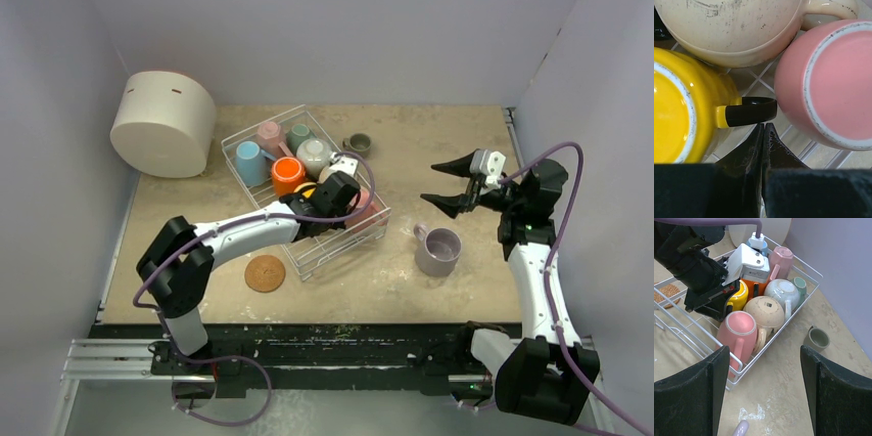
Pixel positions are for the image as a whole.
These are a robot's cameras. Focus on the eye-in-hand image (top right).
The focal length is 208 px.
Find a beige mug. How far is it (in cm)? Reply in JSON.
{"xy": [726, 6], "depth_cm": 10.3}
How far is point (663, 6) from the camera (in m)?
0.111
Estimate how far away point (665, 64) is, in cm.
10.8
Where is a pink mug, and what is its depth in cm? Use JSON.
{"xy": [864, 82], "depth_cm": 9.1}
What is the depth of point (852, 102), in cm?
9.2
